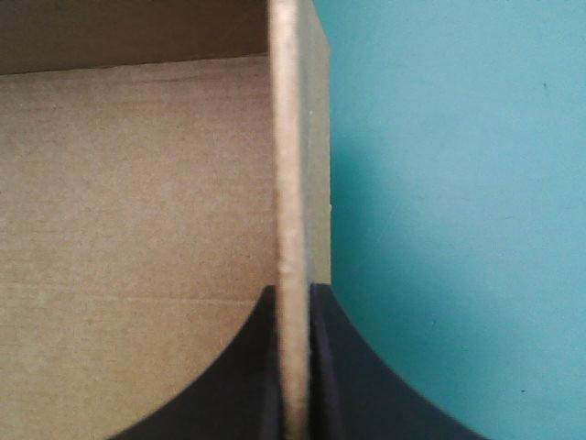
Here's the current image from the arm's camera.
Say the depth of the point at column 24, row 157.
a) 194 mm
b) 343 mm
a) 194 mm
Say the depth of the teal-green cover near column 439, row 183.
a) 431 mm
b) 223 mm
b) 223 mm
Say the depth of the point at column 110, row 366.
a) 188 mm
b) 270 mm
a) 188 mm
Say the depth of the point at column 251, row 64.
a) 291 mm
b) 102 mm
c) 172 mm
c) 172 mm
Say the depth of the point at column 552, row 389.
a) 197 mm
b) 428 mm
a) 197 mm
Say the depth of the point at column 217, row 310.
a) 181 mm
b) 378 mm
a) 181 mm
